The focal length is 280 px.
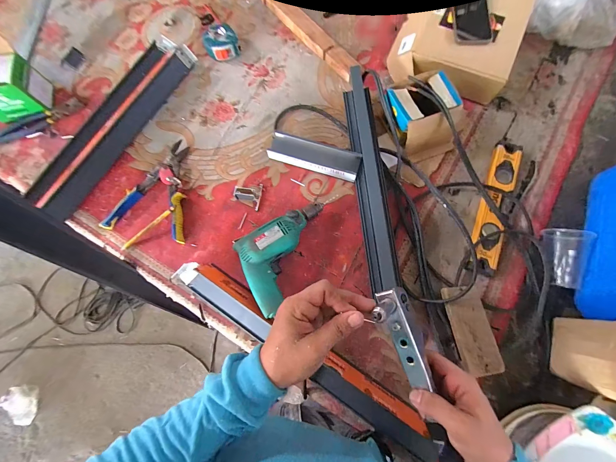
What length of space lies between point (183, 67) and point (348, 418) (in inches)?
32.45

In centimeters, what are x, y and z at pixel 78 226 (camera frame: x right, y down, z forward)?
(-46.8, -0.8, 56.7)

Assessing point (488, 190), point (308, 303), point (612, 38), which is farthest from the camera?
point (612, 38)

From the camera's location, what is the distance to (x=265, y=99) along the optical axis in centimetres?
66.0

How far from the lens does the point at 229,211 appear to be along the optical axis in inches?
22.87

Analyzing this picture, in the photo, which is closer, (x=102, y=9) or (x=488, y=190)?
(x=488, y=190)

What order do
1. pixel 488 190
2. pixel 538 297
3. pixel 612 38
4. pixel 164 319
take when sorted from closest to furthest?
pixel 538 297
pixel 488 190
pixel 612 38
pixel 164 319

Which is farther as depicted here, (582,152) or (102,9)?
(102,9)

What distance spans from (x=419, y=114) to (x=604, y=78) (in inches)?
20.18

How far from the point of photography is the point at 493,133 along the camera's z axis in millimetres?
628

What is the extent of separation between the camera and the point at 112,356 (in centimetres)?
123.4

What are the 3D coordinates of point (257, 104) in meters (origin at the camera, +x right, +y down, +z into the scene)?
(-0.119, -0.298, 0.655)

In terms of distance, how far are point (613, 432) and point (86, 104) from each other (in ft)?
3.708

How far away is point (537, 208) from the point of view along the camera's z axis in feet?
1.887

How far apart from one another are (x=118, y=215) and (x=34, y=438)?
132.8 centimetres

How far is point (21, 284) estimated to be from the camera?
1.301 m

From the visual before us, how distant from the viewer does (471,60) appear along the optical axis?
1.962ft

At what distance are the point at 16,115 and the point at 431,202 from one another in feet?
3.071

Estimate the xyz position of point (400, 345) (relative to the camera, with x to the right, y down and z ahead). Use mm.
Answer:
(108, 135, 324)

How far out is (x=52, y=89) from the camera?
66.9cm

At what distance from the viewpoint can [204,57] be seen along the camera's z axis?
0.691 meters

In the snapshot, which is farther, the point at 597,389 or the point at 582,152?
the point at 582,152

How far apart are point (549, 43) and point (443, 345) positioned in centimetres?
78.6
